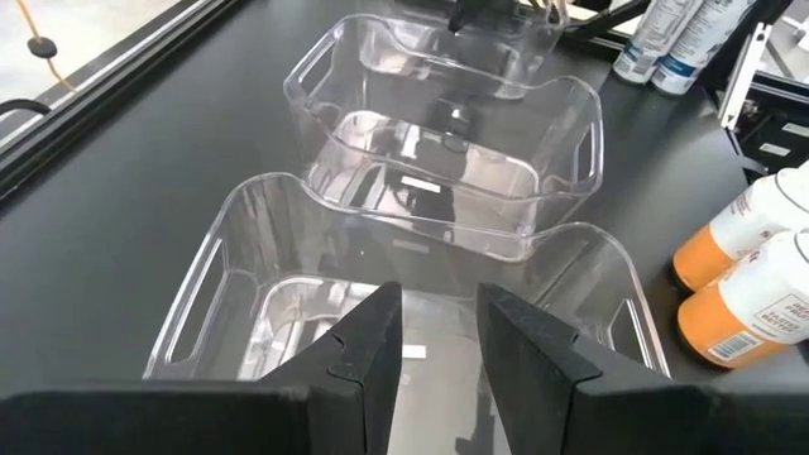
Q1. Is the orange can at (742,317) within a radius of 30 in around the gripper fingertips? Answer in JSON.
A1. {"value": true}

